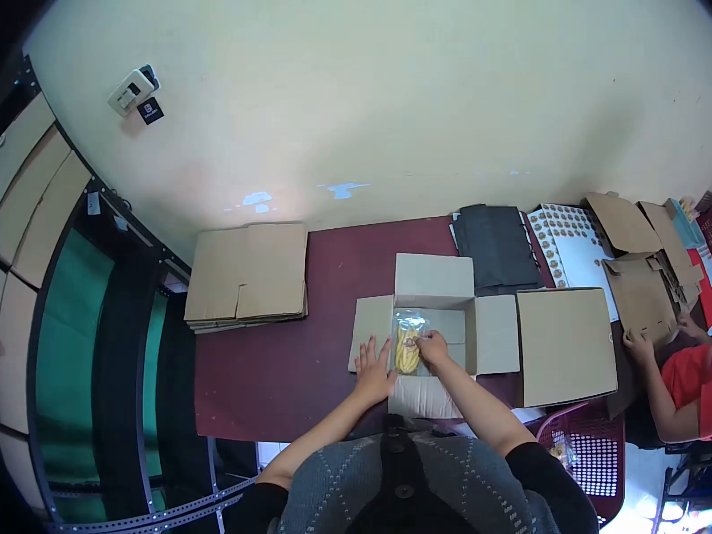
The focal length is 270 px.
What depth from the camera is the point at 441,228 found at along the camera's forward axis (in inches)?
33.63

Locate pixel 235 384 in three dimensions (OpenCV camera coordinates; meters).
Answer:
(-0.351, 0.332, 0.678)

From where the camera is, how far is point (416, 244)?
82.5 centimetres

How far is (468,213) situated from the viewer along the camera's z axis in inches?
33.29

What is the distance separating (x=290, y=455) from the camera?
359 millimetres

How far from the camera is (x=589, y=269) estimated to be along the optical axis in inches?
27.49

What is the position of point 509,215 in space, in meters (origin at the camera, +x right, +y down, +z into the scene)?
(0.512, -0.177, 0.801)

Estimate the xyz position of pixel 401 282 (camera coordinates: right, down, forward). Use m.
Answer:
(0.111, 0.037, 0.659)

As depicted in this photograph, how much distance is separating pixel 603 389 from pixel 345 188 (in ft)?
3.030

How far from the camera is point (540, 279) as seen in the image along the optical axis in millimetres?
705

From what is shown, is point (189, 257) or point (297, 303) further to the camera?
point (189, 257)

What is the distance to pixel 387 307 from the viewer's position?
64.5 cm

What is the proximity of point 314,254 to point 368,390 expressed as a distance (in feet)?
1.603

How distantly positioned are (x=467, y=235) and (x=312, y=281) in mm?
504

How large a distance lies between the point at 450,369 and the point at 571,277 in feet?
1.926

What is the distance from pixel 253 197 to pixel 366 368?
570 millimetres

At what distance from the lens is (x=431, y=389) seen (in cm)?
54.6

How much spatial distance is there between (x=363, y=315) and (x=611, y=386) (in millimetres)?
716

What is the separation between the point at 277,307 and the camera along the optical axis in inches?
26.90
